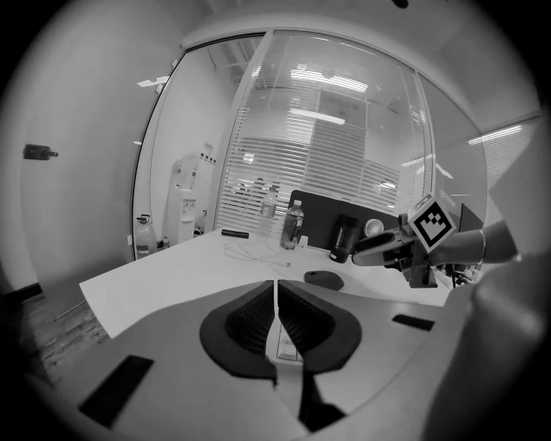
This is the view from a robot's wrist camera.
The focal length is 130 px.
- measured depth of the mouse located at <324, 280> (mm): 304
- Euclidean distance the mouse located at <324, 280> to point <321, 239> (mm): 290
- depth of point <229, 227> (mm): 676
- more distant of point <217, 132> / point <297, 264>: point <217, 132>
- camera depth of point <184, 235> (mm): 1613
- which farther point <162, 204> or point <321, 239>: point <162, 204>
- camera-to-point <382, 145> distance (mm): 553
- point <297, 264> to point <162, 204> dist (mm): 1847
